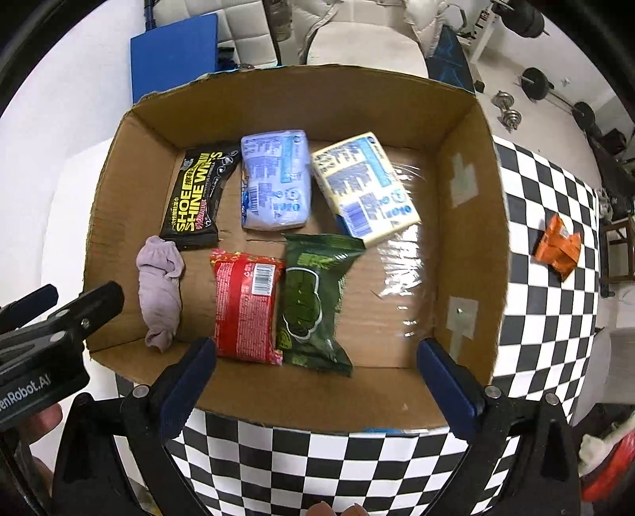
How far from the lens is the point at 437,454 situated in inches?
8.75

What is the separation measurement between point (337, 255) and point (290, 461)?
0.857ft

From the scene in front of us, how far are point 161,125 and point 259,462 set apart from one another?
0.427 metres

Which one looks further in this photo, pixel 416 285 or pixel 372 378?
pixel 416 285

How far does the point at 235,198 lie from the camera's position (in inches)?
9.87

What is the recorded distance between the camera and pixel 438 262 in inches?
9.10

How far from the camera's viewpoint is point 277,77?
15.1cm

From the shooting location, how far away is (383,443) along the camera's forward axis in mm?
230

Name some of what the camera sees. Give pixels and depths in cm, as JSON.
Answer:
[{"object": "red packet", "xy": [246, 306], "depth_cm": 20.8}, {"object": "lilac tissue pack", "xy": [276, 181], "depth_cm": 21.3}, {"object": "yellow-and-blue tissue pack", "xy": [365, 189], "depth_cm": 19.0}, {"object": "black shoe-shine wipes pack", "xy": [197, 197], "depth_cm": 22.8}, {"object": "open cardboard box", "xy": [318, 103], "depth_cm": 18.3}, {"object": "rolled lilac sock", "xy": [161, 290], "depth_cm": 21.2}]

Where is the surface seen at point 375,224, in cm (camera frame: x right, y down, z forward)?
(4.8, -3.6, 18.9)

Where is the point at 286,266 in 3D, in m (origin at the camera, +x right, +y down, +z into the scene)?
(-0.024, -0.002, 0.205)

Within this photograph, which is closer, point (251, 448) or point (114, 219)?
point (114, 219)

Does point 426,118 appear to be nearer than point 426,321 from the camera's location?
Yes

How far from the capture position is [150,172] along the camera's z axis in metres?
0.219

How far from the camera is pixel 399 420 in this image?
0.132 metres

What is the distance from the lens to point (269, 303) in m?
0.210

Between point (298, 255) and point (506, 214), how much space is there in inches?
6.53

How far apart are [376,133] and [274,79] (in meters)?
0.118
